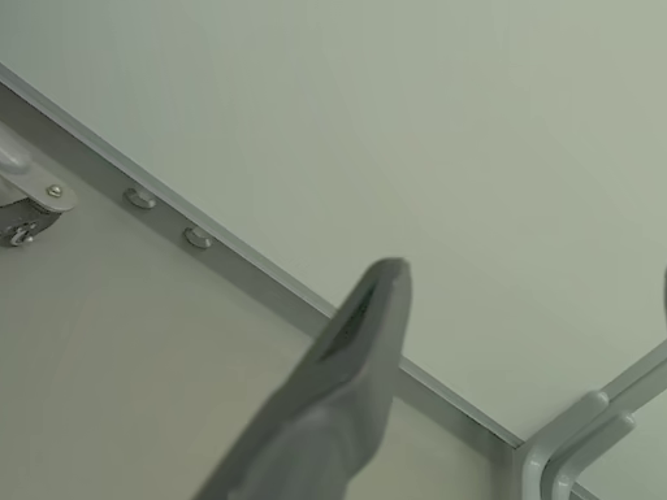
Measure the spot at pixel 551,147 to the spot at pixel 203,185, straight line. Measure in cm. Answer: ~44 cm.
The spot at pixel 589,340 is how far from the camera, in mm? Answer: ~876 mm.
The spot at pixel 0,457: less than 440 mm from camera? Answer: No.
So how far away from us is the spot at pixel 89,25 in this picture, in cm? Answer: ~79 cm.
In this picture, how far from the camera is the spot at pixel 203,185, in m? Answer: ~0.87 m.
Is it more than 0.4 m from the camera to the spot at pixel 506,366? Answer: Yes.
